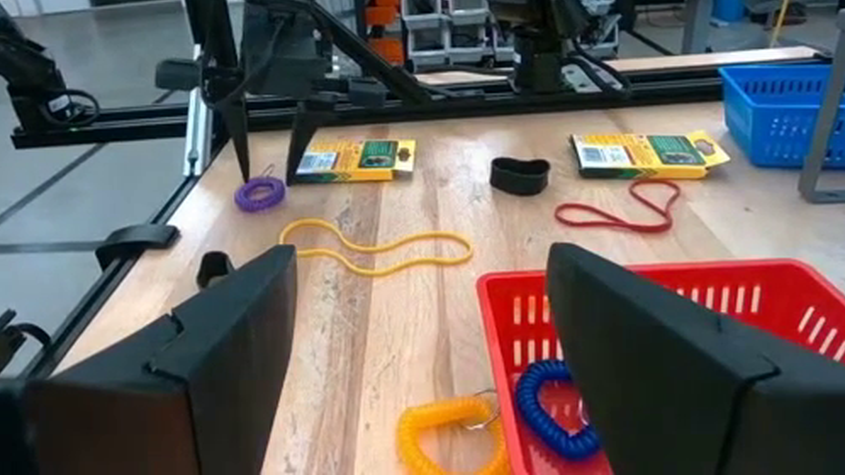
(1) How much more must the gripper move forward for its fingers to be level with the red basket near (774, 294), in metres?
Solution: 0.126
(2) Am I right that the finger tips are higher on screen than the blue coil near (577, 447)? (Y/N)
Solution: Y.
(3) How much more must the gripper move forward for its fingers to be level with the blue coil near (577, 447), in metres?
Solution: 0.080
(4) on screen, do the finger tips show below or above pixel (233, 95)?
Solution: Below.
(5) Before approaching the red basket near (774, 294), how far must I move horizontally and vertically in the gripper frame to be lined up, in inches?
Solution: right: 7.2, then down: 3.5
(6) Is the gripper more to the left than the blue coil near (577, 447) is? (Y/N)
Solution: Y.
